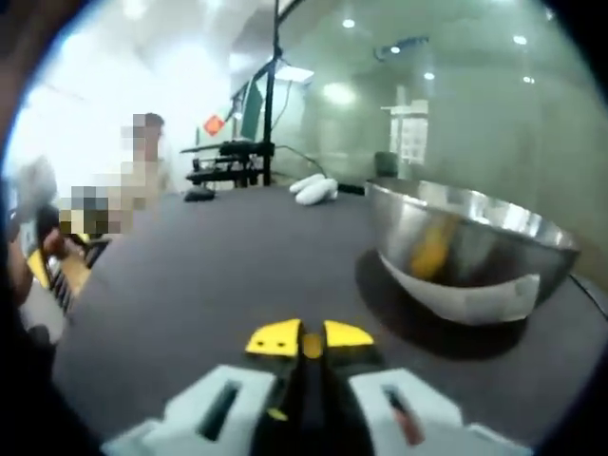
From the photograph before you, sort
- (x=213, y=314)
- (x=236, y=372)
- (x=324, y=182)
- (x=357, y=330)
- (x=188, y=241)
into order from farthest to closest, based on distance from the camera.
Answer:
(x=324, y=182) > (x=188, y=241) > (x=213, y=314) > (x=357, y=330) > (x=236, y=372)

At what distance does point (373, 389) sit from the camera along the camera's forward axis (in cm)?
4.7

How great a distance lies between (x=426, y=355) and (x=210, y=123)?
3852mm

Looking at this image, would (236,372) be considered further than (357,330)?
No

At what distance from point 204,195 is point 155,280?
1.229 ft

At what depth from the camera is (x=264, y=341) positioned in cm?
8.0

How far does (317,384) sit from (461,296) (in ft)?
0.282

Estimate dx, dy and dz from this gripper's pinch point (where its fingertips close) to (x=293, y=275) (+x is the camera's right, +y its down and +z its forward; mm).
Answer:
(-29, -13, 54)

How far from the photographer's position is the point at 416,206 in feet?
0.258

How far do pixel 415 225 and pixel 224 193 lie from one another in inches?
22.81

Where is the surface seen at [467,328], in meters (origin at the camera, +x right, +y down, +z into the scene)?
(0.122, 0.077, 0.107)

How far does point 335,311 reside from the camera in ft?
0.459

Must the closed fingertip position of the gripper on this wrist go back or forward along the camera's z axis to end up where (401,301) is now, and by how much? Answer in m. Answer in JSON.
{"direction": "forward", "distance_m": 0.019}

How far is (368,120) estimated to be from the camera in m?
0.614

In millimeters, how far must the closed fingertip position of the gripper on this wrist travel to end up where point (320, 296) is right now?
28

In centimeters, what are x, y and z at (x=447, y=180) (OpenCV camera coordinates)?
(35.2, -12.7, 42.1)

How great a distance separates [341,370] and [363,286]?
0.114 meters

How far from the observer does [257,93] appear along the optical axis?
0.684m

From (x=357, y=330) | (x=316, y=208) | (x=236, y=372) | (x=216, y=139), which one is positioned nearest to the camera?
(x=236, y=372)

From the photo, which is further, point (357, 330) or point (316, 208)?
point (316, 208)

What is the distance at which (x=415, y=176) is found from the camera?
51.9cm

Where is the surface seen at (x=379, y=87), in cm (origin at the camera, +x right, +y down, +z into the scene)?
(22.6, -47.9, 52.0)

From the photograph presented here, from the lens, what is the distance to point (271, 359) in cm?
6.6

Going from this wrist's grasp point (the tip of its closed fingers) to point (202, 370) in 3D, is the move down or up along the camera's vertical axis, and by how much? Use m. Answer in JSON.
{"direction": "down", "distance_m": 0.025}

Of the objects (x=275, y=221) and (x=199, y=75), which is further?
(x=199, y=75)

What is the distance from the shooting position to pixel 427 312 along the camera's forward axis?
0.132m

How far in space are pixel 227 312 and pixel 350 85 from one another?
0.835m
